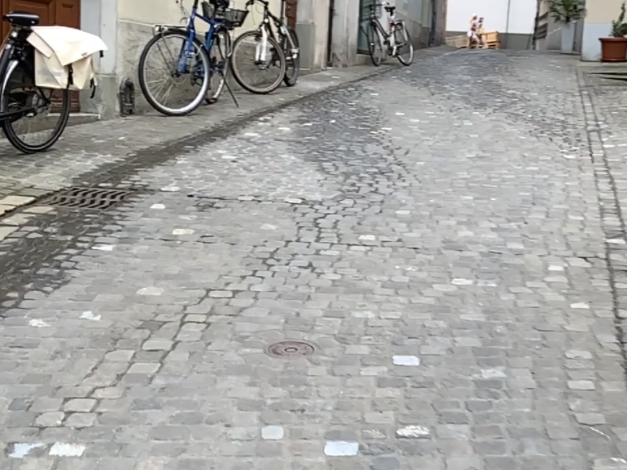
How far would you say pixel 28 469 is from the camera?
3008 mm

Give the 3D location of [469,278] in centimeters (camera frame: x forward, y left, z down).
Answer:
(471, -67, 19)

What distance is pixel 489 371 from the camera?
3646 millimetres

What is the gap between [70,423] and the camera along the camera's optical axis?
3.29m

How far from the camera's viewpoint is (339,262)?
4938 mm

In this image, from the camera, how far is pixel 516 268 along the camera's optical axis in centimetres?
489

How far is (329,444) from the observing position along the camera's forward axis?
3.13 m

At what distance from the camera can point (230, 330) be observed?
406cm

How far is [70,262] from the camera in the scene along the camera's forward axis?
4.88 meters

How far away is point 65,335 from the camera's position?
4.00 metres
